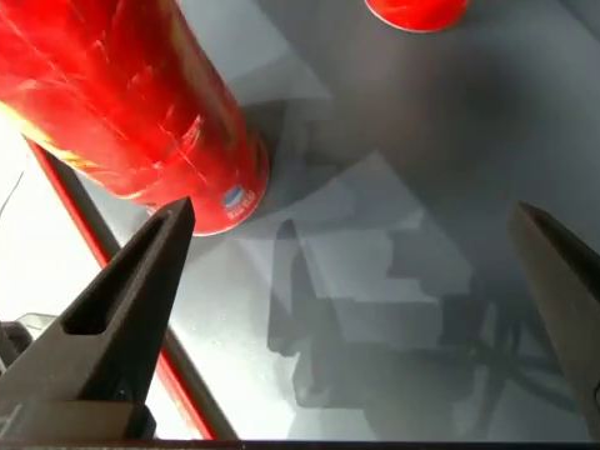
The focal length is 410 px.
the spot at [398, 291] camera range - 0.21 m
the spot at [369, 276] depth - 0.22 m
straight-line distance the spot at [363, 66] to the spot at [4, 84] - 0.21 m
